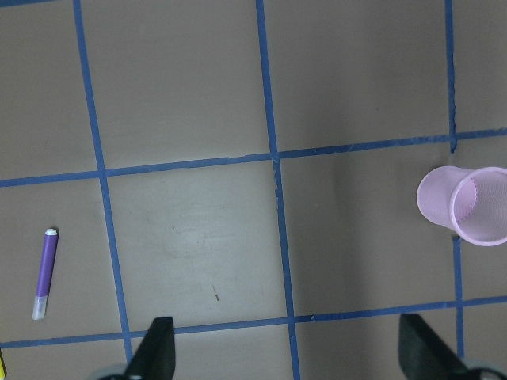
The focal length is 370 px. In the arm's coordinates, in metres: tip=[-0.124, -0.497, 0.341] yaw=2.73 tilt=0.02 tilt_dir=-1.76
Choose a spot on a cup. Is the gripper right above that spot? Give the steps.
Cup: pixel (462, 199)
Going straight down, the gripper lands at: (268, 210)
Gap right in the image ≈ 0.267 m
Gap up in the image ≈ 0.008 m
Image right, in the arm's axes = (cos(yaw), sin(yaw)) = (cos(2.73), sin(2.73)) = (-0.916, 0.400)
Image up, in the arm's axes = (-sin(yaw), cos(yaw)) = (-0.400, -0.916)
Move = gap right · image right + gap up · image up = 0.267 · (-0.916, 0.400) + 0.008 · (-0.400, -0.916) = (-0.248, 0.099) m
Target = tip + move = (-0.124, -0.497) + (-0.248, 0.099) = (-0.372, -0.398) m
Distance to move = √((-0.248)² + 0.099²) = 0.267 m
Lined up (within 0.02 m)? 0.267 ≥ 0.02, so no
